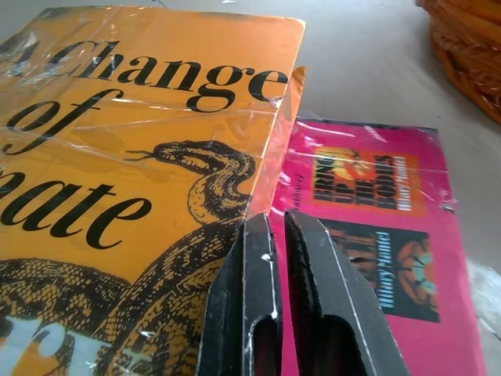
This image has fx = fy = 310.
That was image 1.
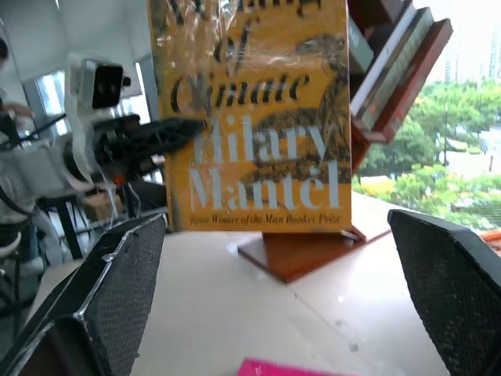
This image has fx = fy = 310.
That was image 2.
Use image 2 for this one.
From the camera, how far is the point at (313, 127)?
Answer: 24.8 centimeters
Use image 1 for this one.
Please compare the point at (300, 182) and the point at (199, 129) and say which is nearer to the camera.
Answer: The point at (199, 129)
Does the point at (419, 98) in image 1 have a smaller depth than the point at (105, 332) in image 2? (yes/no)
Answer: No
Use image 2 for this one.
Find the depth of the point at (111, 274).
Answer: 6.6 centimeters
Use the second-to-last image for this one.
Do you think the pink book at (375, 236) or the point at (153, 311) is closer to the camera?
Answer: The point at (153, 311)
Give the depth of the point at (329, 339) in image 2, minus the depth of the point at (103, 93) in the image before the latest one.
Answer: 20.6 centimeters
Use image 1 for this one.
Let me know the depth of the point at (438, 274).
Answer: 13.0 centimeters
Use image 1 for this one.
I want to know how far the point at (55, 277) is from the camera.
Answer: 9.8 centimeters
